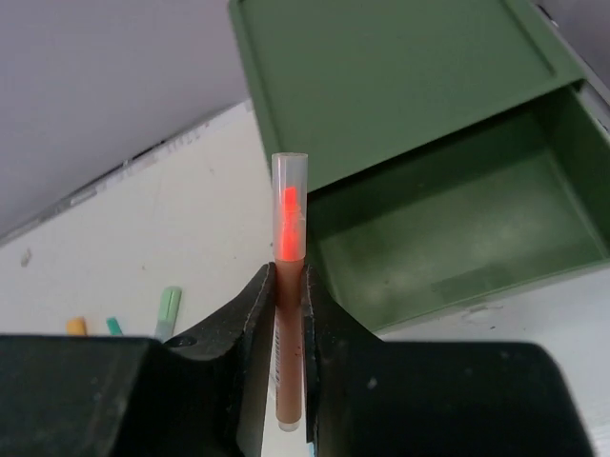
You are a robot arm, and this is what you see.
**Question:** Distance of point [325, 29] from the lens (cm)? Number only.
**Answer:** 26.9

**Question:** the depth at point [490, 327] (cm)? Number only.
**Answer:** 37.1

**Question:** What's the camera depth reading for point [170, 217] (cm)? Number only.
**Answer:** 55.7

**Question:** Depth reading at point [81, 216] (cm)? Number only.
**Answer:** 62.7

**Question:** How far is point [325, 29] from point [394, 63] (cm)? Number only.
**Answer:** 6.4

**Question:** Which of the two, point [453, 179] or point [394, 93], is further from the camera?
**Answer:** point [453, 179]

